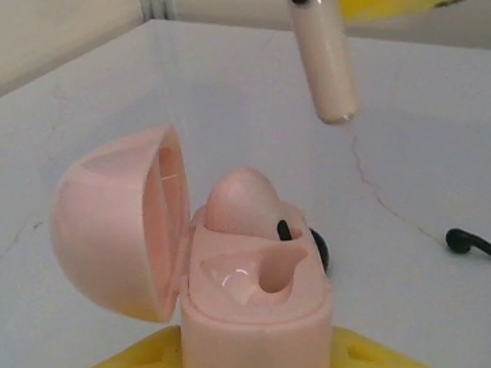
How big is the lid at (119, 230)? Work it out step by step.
Physical size ≈ 2.5 cm
Opposite edges: (119, 140), (119, 311)
Size in the image = 311 - 140 = 171 px
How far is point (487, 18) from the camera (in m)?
0.597
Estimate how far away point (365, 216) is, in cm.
34.8
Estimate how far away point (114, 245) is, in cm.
6.6
